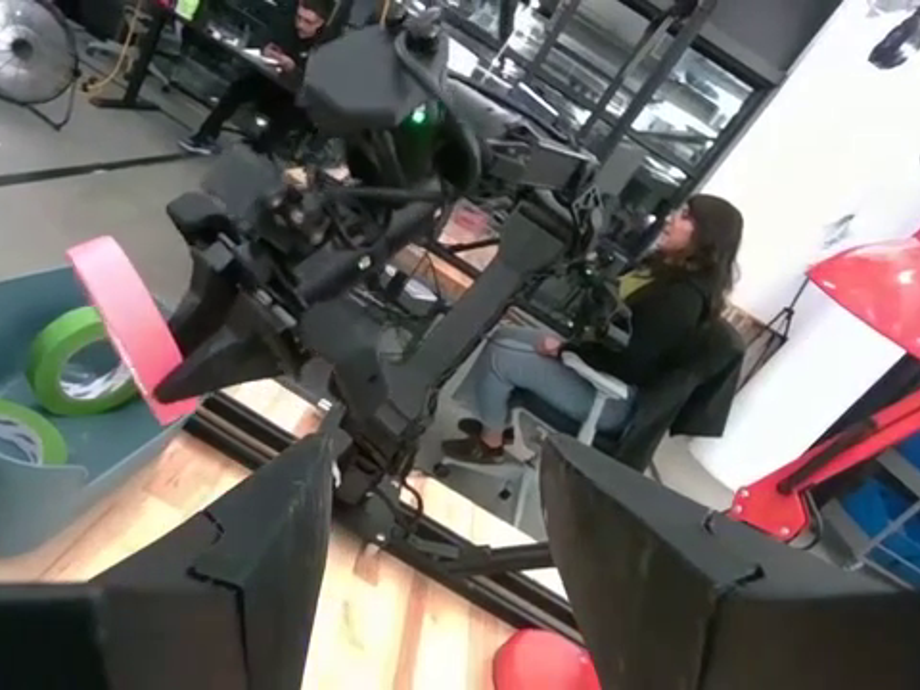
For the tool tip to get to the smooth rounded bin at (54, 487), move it 23.4cm left, 17.4cm down and 26.4cm forward.
